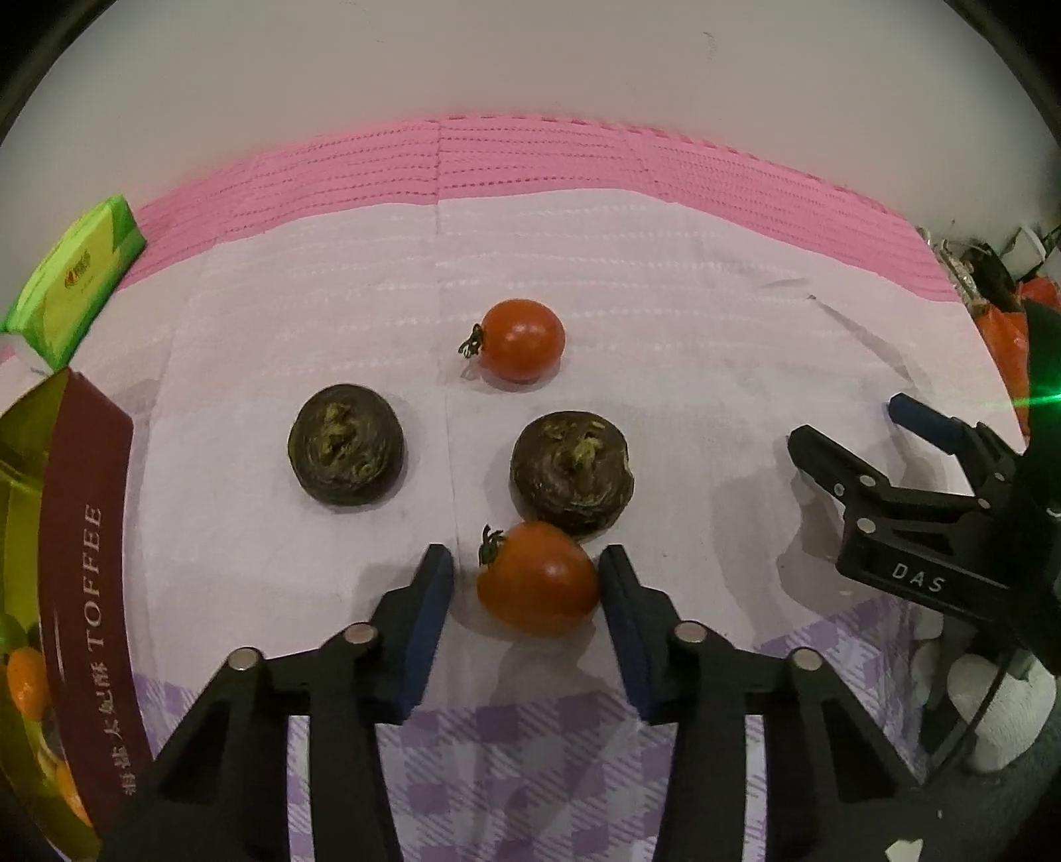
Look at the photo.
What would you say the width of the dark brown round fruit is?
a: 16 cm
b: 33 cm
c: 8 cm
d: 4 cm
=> d
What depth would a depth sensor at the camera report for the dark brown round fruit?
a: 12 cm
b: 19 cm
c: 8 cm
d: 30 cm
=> a
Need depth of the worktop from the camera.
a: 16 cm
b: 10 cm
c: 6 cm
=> a
